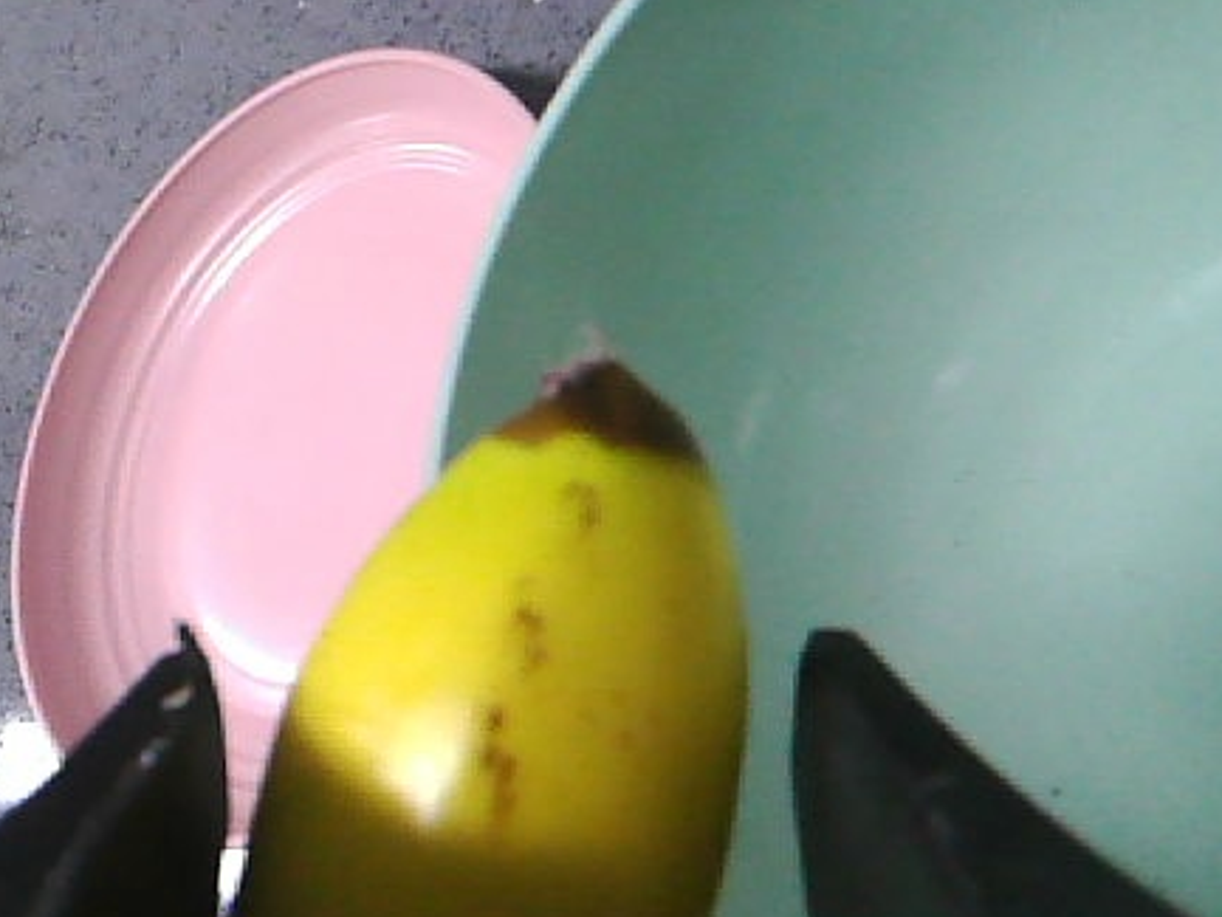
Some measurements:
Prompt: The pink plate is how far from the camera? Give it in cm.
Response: 37.7 cm.

